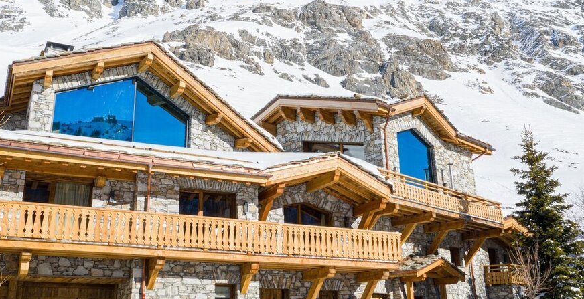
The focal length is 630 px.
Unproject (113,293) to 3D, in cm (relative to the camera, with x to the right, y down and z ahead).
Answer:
(-471, 380, 1653)

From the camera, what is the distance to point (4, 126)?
18.4 meters

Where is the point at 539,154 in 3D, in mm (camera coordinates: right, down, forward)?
(10455, 222, 27351)

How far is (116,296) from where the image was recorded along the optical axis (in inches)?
647

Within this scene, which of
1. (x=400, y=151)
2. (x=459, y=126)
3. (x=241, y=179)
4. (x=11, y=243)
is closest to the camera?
(x=11, y=243)

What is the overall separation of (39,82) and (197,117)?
16.1 ft

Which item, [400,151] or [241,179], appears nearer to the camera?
[241,179]

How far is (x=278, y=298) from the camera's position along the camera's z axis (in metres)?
18.5

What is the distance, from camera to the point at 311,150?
80.6ft

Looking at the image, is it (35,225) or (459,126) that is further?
(459,126)

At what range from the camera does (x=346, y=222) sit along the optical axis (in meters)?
20.8

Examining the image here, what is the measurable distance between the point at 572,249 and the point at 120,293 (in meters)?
18.3

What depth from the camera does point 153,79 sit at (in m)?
19.5

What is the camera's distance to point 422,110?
25.2 meters

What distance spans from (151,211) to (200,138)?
171 inches

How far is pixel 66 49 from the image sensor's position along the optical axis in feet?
65.7

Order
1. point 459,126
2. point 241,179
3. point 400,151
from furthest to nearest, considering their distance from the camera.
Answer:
point 459,126 > point 400,151 > point 241,179

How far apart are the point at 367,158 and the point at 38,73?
12.1 m

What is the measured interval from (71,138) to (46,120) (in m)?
1.74

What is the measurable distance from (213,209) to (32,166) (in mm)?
5148

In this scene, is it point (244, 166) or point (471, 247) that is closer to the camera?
point (244, 166)

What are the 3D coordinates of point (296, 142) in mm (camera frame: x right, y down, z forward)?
(164, -261, 24603)

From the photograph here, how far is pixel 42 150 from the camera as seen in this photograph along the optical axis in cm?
1450
